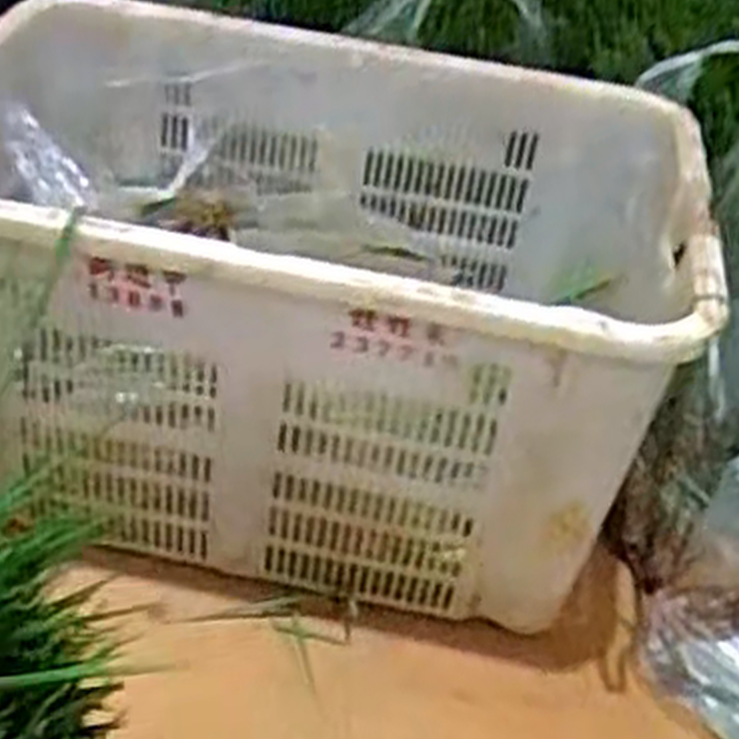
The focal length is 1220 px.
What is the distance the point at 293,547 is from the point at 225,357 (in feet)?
0.636

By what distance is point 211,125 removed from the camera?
4.131ft

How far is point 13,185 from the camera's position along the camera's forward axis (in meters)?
1.108

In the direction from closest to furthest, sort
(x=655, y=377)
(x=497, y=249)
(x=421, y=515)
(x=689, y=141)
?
(x=655, y=377)
(x=421, y=515)
(x=689, y=141)
(x=497, y=249)

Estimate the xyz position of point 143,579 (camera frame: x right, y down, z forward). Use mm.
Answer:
(-204, 189, 1077)

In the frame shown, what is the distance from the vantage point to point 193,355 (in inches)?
38.01

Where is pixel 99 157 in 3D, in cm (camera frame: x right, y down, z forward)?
(-29.2, -22.8, 131.7)

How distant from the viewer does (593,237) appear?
1.306 meters

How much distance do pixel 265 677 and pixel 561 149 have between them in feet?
1.956

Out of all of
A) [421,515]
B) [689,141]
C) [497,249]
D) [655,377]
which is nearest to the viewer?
[655,377]

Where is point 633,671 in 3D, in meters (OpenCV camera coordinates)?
(0.230, 0.264, 1.062)

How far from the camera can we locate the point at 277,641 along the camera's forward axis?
1.062 meters

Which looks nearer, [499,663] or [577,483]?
[577,483]

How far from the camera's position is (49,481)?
3.413 ft

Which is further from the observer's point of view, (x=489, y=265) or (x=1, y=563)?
(x=489, y=265)

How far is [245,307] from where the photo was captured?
92.0 centimetres

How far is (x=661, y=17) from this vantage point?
4.988 feet

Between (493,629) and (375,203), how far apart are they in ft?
1.526

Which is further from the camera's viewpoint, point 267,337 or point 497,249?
point 497,249

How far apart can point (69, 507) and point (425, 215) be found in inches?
19.46

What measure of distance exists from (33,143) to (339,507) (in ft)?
1.377

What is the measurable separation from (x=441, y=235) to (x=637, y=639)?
0.474 metres

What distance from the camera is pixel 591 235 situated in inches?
51.40
